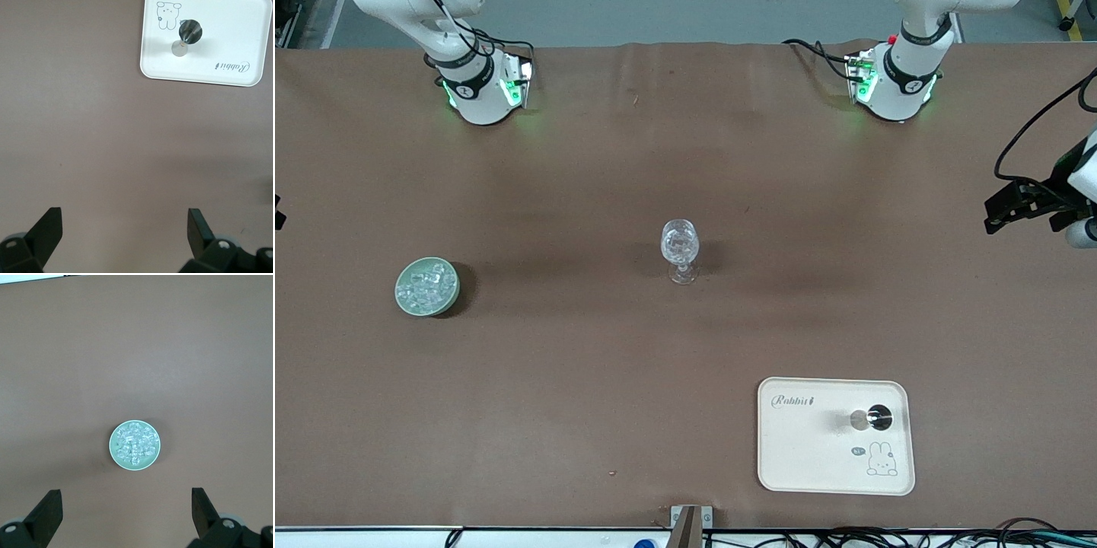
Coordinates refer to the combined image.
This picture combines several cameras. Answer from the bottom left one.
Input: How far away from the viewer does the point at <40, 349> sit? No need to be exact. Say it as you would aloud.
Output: twenty-four inches
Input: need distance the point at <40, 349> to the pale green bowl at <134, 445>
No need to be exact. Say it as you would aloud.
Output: fourteen inches
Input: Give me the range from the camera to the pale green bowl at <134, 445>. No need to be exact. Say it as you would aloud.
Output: twenty-three inches
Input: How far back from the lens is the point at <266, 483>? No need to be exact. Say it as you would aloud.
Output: twenty-five inches
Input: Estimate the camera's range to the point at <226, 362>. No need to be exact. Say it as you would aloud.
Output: twenty-four inches
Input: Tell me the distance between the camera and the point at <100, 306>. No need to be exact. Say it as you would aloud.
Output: twenty-four inches
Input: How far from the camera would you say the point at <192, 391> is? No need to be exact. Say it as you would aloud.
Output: twenty-five inches
